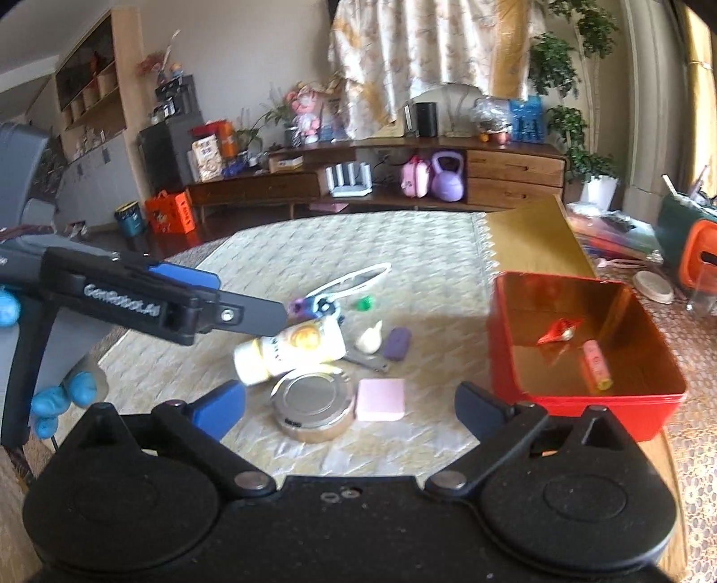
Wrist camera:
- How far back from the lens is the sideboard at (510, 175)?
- Estimated at 1.44 metres.
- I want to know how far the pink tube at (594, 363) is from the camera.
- The depth is 0.27 metres.
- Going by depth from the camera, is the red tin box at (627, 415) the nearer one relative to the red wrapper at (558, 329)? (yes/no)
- Yes.
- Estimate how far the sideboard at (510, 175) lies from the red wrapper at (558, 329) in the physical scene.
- Looks like 1.43 metres.
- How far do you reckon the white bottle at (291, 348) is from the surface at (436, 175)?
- About 1.61 metres apart.
